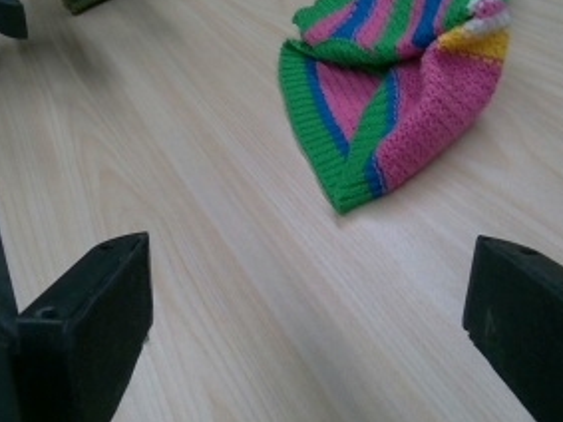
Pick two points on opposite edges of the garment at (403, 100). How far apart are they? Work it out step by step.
Real span ~ 11.0 cm
Edges: (285, 100), (488, 100)
Span in the image = 488 - 285 = 203 px
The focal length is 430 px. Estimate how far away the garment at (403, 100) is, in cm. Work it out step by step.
Depth = focal length * real span / span in the image = 430 * 11.0 / 203 = 23.3 cm
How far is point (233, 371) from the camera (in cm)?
17.8
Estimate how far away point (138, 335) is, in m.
0.09
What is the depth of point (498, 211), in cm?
19.3
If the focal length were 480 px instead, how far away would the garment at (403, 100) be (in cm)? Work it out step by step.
Depth = focal length * real span / span in the image = 480 * 11.0 / 203 = 26.0 cm
